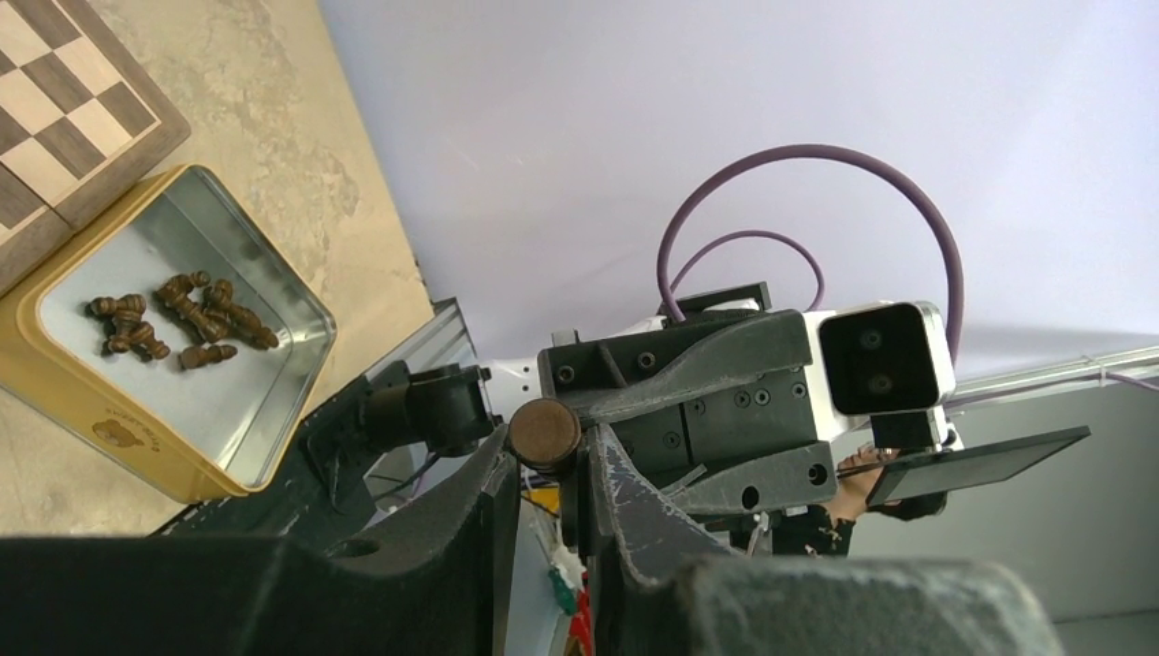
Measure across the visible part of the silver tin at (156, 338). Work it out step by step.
Actual span ≈ 19.5 cm
Edge pixels: (73, 239), (271, 474)
Apparent span = sqrt((271 - 73)^2 + (474 - 239)^2) = 307 px
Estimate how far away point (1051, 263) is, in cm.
73.1
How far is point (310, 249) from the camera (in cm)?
60.7
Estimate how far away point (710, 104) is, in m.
0.732
